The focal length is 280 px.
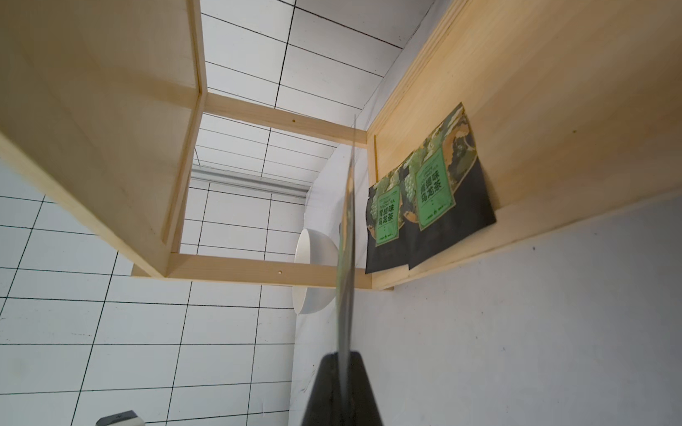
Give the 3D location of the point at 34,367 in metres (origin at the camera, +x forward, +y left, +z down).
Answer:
(0.563, 0.620, 0.293)

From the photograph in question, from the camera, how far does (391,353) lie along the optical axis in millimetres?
277

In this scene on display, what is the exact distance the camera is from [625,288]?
0.374 feet

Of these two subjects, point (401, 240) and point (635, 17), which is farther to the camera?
point (401, 240)

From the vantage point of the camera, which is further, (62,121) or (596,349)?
(596,349)

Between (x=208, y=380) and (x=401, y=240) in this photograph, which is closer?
(x=401, y=240)

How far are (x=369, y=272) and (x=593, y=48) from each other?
21.7cm

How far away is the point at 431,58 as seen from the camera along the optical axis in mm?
238

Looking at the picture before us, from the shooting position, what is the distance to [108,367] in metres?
0.601

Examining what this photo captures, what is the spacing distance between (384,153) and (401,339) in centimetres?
17.8

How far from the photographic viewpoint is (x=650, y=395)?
0.341 feet

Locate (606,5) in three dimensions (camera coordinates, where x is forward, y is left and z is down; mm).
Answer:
(114, -111, -80)

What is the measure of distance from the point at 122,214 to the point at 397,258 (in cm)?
18.9

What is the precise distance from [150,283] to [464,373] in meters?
0.727

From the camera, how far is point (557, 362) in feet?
0.442

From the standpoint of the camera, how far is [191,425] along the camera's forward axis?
0.623 metres

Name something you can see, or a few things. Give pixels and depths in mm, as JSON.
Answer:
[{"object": "white bowl", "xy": [318, 247], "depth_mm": 390}]

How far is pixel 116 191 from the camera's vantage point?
12.9 centimetres
